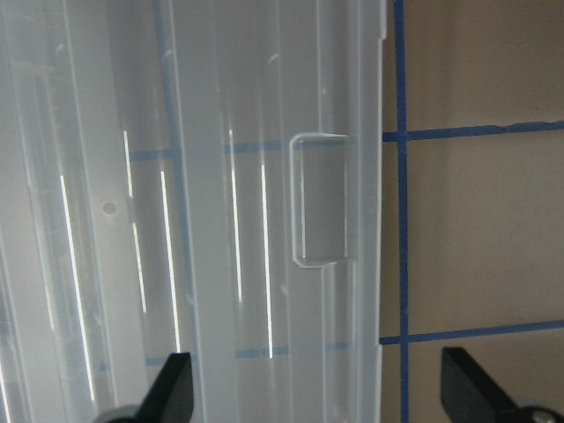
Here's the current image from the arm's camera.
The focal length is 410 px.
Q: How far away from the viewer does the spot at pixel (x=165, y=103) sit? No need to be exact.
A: About 42 cm
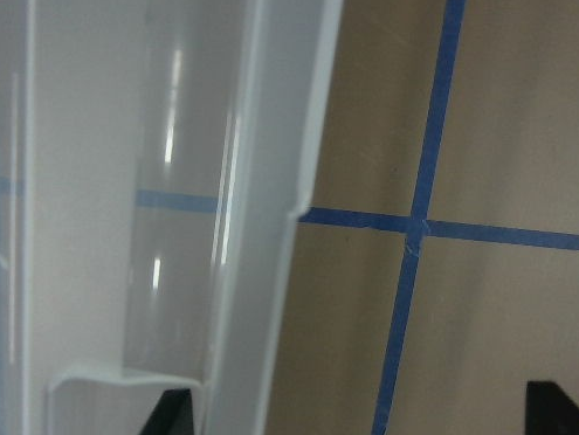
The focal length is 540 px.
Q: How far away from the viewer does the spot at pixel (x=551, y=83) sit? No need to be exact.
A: About 29 cm
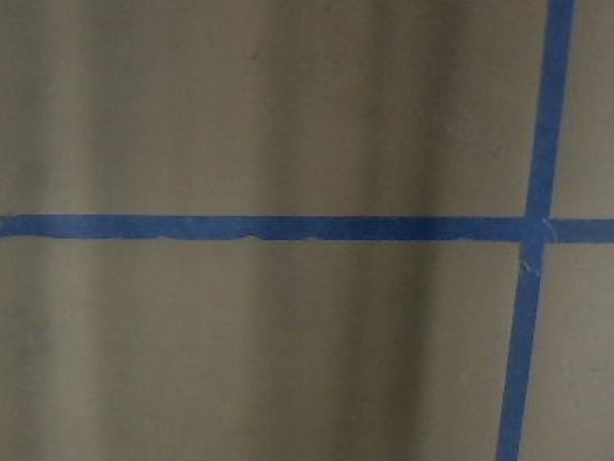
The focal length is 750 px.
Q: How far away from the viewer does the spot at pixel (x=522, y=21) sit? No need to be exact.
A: About 29 cm
